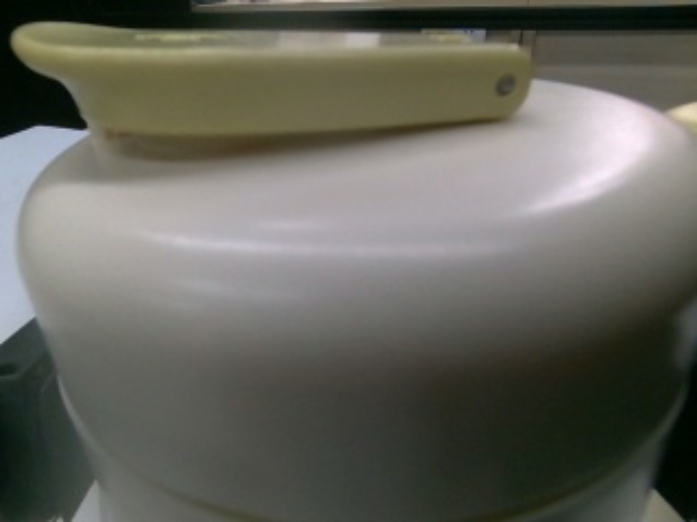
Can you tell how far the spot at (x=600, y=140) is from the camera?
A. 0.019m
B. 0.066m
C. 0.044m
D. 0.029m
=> B
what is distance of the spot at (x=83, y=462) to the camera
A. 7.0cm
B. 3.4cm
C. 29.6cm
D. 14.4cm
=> A
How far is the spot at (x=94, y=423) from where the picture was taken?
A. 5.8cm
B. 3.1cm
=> A
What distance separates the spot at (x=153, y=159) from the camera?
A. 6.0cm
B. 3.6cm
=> A
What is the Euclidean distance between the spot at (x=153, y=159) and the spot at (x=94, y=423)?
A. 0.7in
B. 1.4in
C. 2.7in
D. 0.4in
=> B
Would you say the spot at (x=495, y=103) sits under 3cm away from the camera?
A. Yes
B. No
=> B
